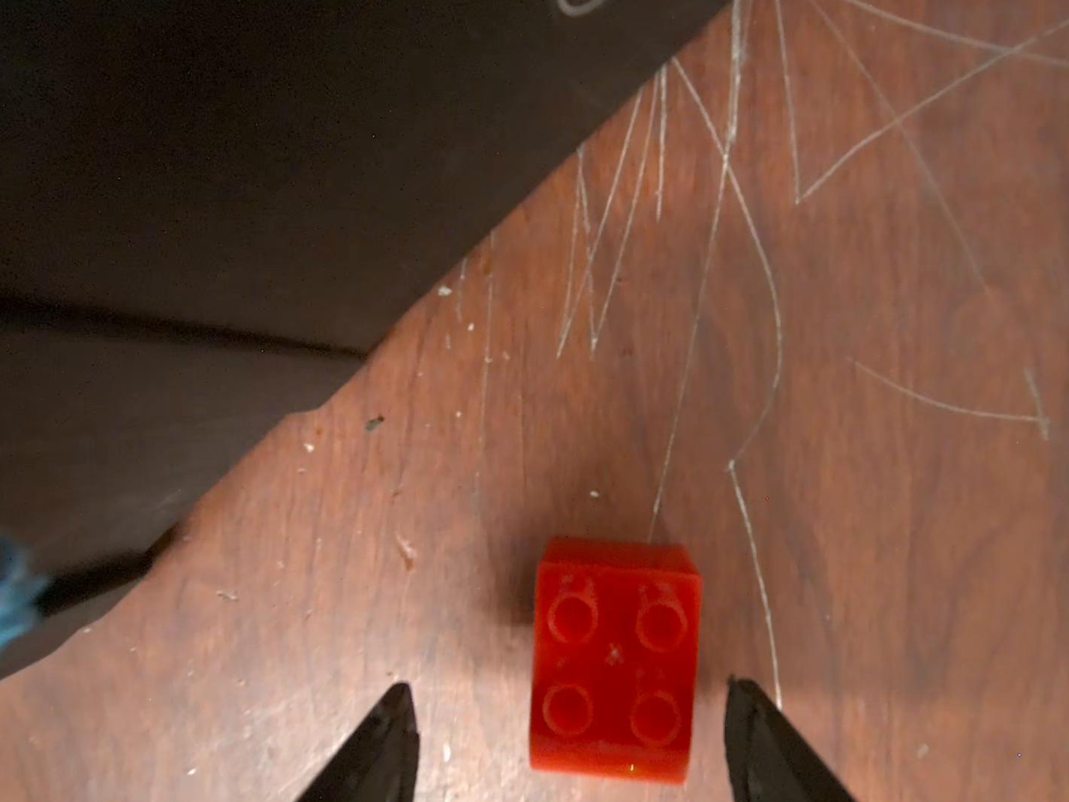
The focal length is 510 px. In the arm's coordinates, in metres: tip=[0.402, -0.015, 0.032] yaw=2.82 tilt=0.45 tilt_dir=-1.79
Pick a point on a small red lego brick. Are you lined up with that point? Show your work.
Small red lego brick: pixel (612, 662)
Going straight down, the gripper lands at: (580, 707)
Offset right in the image ≈ 0.007 m
Offset up in the image ≈ 0.009 m
Image right, in the arm's axes = (cos(yaw), sin(yaw)) = (cos(2.82), sin(2.82)) = (-0.949, 0.316)
Image up, in the arm's axes = (-sin(yaw), cos(yaw)) = (-0.316, -0.949)
Move = offset right × image right + offset up × image up = 0.007 × (-0.949, 0.316) + 0.009 × (-0.316, -0.949) = (-0.009, -0.006) m
New position = tip + move = (0.402, -0.015) + (-0.009, -0.006) = (0.393, -0.021) m
Distance to move = √((-0.009)² + (-0.006)²) = 0.011 m
Lined up (within 0.02 m)? 0.011 < 0.02, so yes
